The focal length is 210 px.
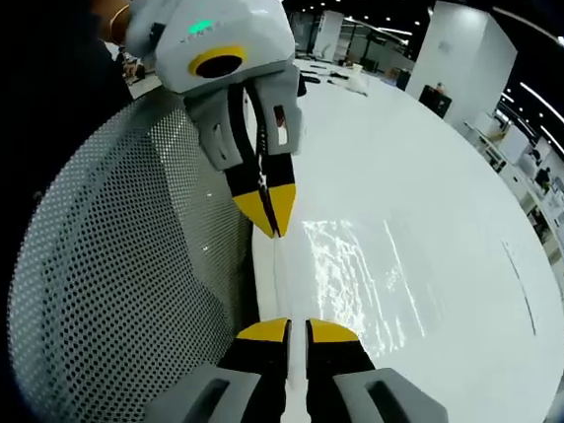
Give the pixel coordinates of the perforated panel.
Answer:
(117, 281)

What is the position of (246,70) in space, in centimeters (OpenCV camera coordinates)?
(-2.2, -8.1, 9.9)

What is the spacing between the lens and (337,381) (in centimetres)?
4.7

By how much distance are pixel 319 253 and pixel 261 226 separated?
89 mm

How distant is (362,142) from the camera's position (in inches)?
16.61

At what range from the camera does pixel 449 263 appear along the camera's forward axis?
9.30 inches

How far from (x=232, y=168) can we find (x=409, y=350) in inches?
9.91

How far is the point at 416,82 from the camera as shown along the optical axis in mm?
1926

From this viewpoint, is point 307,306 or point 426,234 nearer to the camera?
point 307,306

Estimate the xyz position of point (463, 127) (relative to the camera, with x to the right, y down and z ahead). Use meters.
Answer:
(2.034, -0.982, 1.530)

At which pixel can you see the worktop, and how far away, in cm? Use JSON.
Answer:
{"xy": [443, 222], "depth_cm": 29.4}

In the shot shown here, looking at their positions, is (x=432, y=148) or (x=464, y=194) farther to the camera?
(x=432, y=148)

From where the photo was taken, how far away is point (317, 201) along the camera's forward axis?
279mm

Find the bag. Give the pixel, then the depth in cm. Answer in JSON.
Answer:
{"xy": [359, 271], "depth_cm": 21.7}

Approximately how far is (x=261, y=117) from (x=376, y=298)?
8.19 inches

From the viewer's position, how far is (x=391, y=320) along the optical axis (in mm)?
179

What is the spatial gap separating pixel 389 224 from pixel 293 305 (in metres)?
0.184

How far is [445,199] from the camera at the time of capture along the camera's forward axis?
1.125 feet

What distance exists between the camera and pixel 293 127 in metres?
0.134

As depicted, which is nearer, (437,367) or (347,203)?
(437,367)
